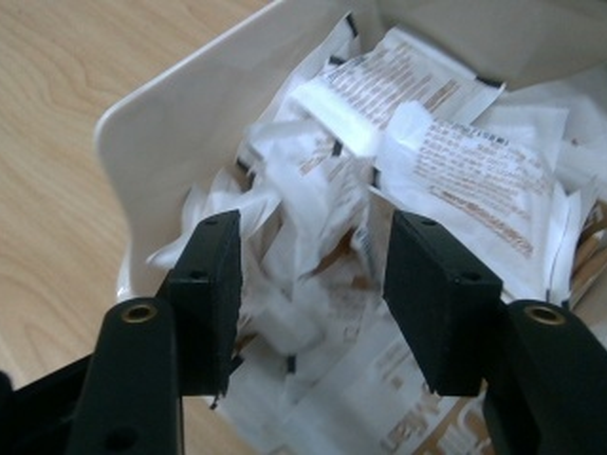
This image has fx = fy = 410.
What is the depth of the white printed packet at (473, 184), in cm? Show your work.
Actual size ≈ 6.2 cm
Opposite edges: (393, 116), (555, 253)
Size in pixels = √((555 − 393)² + (253 − 116)²) = 212 px
Distance from the camera = focal length × actual size ÷ size in pixels = 410 × 6.2 ÷ 212 = 12.0 cm
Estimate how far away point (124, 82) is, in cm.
28.2
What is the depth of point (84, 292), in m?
0.198
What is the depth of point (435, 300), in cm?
7.5
